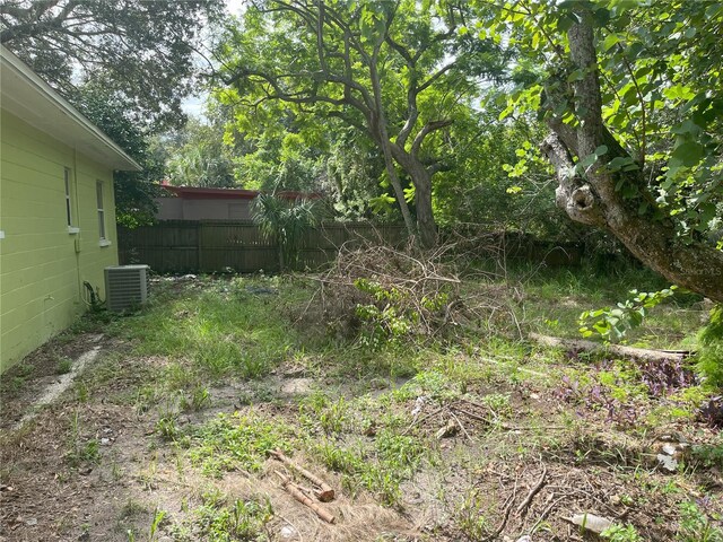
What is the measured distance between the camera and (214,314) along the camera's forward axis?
25.5 ft

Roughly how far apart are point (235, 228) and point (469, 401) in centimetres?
1098

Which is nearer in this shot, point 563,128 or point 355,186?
point 563,128

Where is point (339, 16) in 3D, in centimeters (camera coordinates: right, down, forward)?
(-45, -519, 1062)

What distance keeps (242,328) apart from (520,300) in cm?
362

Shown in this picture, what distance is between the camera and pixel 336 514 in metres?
2.73

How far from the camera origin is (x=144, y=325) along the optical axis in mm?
7320

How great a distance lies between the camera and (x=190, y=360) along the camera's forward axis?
18.2ft

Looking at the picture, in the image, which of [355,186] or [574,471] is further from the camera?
[355,186]

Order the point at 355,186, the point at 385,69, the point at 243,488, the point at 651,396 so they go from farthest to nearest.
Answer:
the point at 355,186 > the point at 385,69 > the point at 651,396 > the point at 243,488

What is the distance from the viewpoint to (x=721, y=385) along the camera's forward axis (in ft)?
13.4

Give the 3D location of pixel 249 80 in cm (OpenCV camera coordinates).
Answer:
(-248, -420, 1149)

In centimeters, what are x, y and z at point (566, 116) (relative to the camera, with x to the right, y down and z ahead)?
(108, -81, 274)

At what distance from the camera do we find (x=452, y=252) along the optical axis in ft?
28.4

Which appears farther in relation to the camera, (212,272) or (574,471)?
(212,272)

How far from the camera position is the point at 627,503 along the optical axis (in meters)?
2.76

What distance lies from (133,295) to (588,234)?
30.6ft

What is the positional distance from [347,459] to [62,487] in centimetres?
165

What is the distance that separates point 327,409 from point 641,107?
2978 mm

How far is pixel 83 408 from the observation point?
4207 millimetres

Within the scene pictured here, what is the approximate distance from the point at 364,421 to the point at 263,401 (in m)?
1.01

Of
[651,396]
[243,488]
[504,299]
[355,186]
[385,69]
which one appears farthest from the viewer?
[355,186]

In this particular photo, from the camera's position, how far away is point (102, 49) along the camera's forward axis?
490 inches
